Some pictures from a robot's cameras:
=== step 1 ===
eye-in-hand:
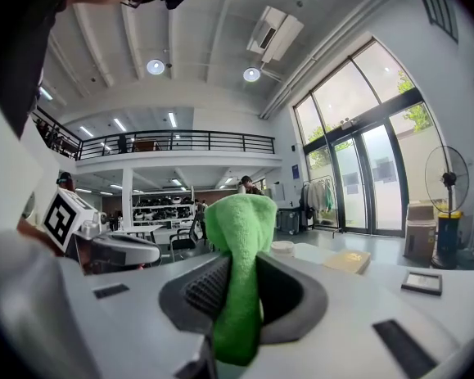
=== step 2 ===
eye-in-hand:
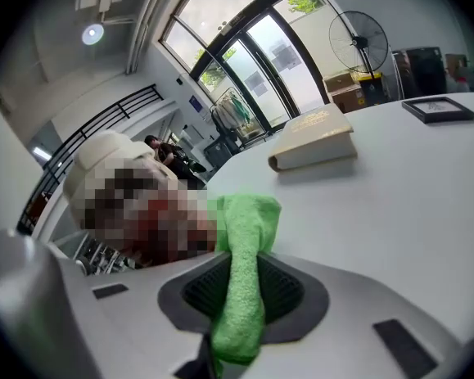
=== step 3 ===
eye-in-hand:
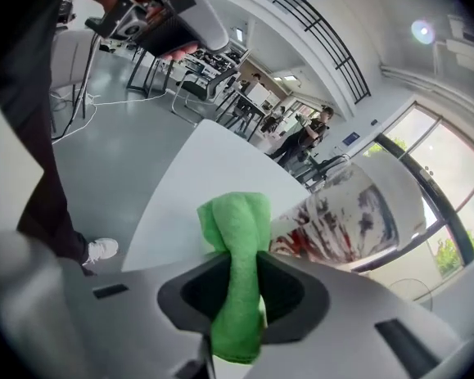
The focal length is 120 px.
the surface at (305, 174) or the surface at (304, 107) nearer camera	The surface at (305, 174).
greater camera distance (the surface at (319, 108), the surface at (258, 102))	The surface at (319, 108).
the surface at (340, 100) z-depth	8 ft.
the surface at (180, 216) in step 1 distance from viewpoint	12 ft.
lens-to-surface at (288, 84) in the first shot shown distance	10 ft.
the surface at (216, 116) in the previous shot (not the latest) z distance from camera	9 ft.
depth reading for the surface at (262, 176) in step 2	1 ft.
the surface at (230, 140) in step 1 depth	15 ft.
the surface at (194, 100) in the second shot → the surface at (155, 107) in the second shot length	4 ft.
